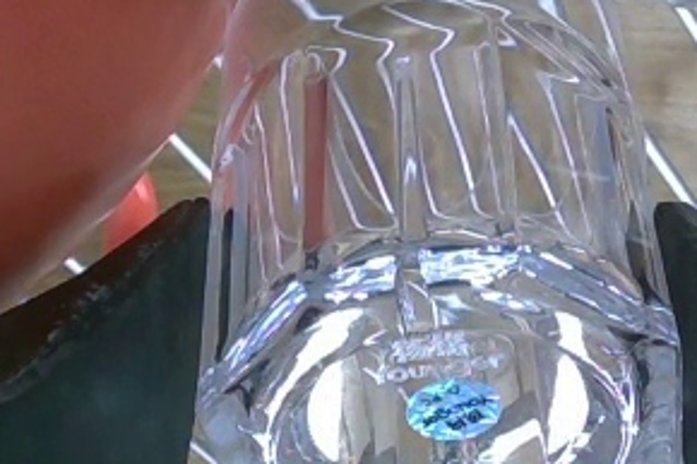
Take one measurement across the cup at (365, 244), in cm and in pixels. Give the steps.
Physical size ~ 6.2 cm
Endpoints: (211, 262), (650, 211)
Apparent size = sqrt((650 - 211)**2 + (262 - 211)**2) = 442 px
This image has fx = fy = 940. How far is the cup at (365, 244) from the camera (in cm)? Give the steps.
Depth = focal length * physical size / apparent size = 940 * 6.2 / 442 = 13.2 cm
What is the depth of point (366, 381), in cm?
12.0
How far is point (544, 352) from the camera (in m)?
0.119
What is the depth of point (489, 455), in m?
0.126
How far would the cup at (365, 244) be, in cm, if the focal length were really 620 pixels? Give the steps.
Depth = focal length * physical size / apparent size = 620 * 6.2 / 442 = 8.7 cm
